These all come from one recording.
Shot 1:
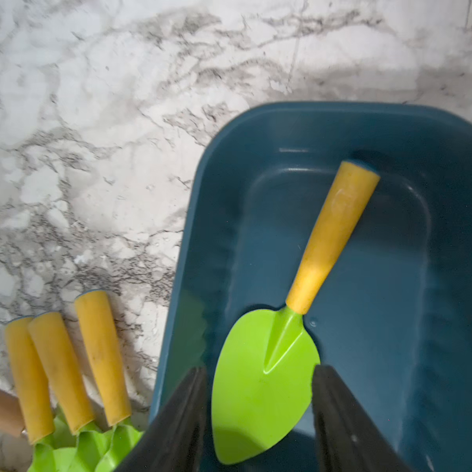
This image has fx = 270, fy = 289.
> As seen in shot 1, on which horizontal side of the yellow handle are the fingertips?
Left.
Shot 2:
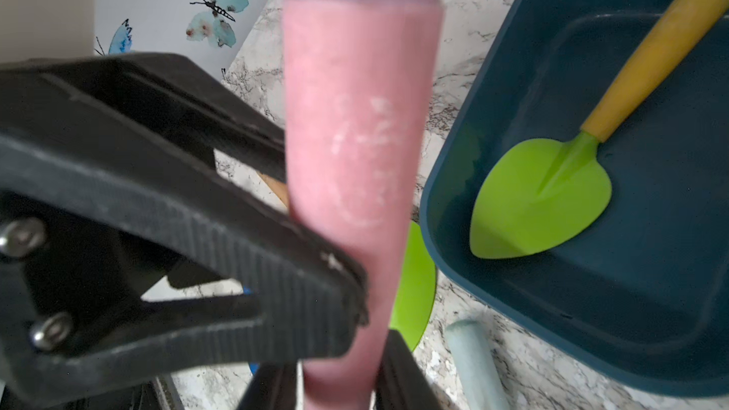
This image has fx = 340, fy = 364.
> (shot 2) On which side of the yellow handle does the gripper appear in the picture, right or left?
Left.
